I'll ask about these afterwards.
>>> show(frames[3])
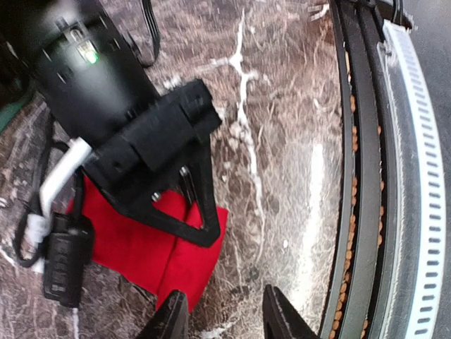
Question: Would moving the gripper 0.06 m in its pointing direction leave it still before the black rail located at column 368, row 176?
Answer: Yep.

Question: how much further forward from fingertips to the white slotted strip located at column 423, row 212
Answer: About 0.076 m.

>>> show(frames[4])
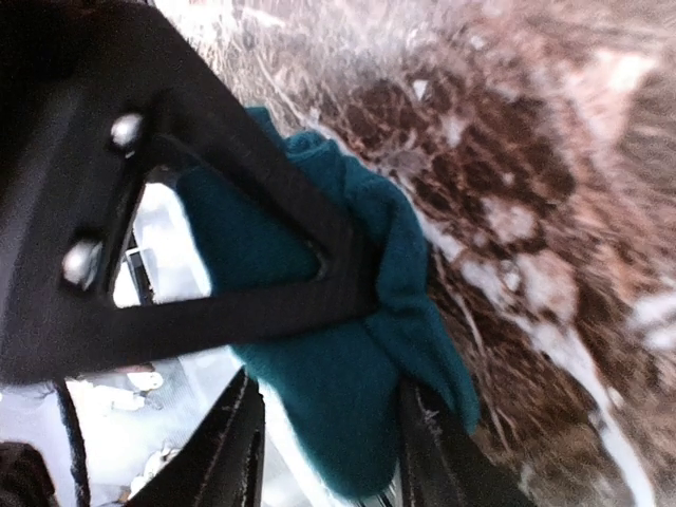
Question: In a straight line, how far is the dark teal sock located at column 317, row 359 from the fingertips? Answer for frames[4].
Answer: About 0.011 m.

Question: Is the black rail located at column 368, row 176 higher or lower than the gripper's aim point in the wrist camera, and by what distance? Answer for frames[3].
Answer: Up: 0.003 m.

